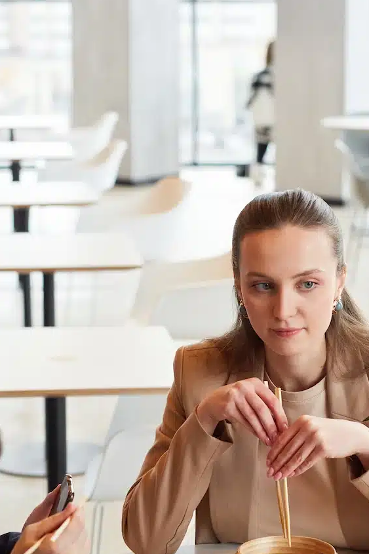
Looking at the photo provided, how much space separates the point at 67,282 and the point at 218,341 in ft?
22.0

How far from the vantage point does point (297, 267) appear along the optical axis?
223 centimetres

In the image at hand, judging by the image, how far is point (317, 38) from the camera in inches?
461

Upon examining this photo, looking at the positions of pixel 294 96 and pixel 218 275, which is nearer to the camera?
pixel 218 275

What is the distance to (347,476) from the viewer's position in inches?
84.5

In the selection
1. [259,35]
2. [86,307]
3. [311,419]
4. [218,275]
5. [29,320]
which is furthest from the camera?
[259,35]

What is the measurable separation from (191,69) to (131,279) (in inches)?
219

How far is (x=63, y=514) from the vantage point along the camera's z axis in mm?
1764

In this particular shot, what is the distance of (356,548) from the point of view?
2.15 metres

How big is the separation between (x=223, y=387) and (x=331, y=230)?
377 mm

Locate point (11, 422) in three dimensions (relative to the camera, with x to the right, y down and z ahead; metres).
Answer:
(-0.77, 0.65, 5.76)

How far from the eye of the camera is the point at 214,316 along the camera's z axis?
14.9ft

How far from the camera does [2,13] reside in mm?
14311

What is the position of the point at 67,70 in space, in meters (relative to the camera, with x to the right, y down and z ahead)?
(-1.30, -2.29, 14.55)

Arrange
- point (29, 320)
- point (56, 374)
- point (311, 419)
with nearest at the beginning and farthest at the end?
1. point (311, 419)
2. point (56, 374)
3. point (29, 320)

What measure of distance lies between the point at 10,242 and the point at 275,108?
711 centimetres

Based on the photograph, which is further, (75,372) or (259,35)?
(259,35)

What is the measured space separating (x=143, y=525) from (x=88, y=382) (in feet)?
3.77

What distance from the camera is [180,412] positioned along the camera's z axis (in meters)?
2.31

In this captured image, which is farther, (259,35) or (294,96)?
(259,35)

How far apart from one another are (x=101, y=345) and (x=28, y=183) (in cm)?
345

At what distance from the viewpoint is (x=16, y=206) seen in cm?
624

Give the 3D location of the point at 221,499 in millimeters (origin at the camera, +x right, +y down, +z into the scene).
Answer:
(63, 387, 2222)
